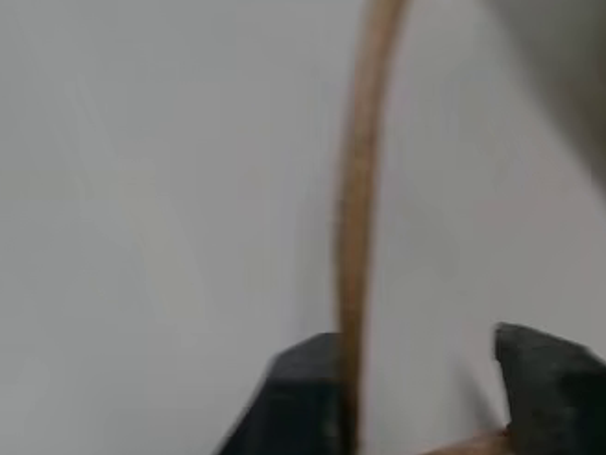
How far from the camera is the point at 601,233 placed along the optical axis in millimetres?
135

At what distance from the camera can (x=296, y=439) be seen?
7.0 centimetres

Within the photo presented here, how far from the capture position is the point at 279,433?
70mm

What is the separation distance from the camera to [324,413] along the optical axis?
0.237ft

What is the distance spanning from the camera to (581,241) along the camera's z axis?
0.133 metres

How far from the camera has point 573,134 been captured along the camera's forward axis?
0.151 m

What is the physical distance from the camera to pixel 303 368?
80 millimetres

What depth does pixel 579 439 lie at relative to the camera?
0.221 feet
